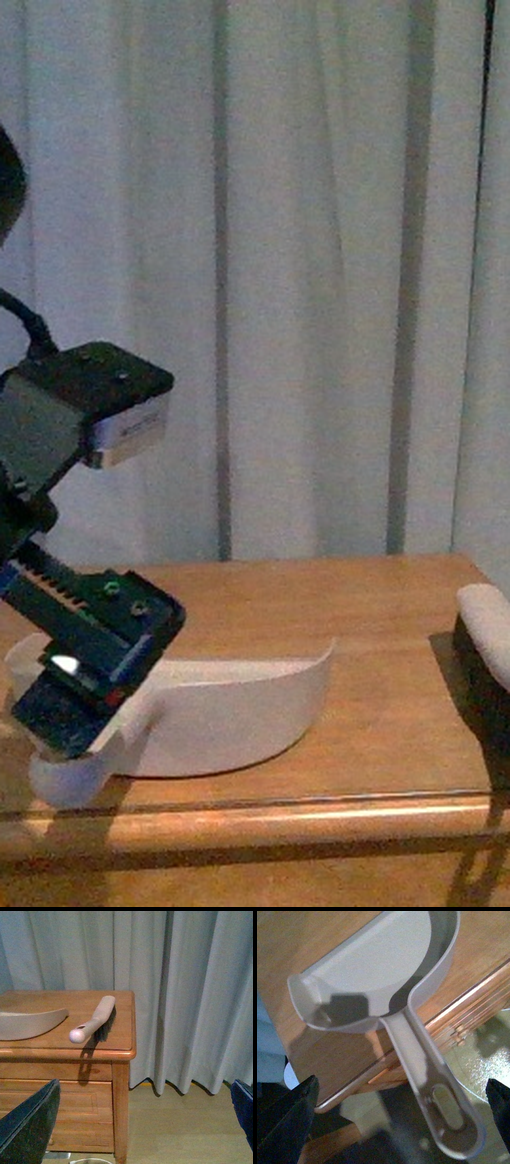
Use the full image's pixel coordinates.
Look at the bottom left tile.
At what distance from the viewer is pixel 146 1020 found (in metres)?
0.888

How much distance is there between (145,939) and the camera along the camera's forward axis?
2.369ft

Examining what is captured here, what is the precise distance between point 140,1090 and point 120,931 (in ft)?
2.251

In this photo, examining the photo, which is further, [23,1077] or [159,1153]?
[159,1153]

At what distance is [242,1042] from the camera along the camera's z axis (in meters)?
0.917

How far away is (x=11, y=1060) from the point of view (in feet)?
1.557

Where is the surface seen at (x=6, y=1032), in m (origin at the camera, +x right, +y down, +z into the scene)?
(-0.262, -0.010, 0.457)

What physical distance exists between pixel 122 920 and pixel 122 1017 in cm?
34.2

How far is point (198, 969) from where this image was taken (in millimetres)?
749

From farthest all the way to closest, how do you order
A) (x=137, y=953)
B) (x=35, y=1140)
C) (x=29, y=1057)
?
(x=137, y=953), (x=29, y=1057), (x=35, y=1140)

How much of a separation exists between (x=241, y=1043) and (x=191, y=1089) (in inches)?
11.99

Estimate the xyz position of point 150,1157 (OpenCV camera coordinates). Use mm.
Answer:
(84, 419, 722)

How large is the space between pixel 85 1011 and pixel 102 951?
0.948 ft

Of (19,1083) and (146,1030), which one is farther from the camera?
(146,1030)

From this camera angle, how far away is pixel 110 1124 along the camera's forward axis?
599mm

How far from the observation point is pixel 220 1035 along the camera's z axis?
0.892 m

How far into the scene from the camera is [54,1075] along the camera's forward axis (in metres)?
0.497
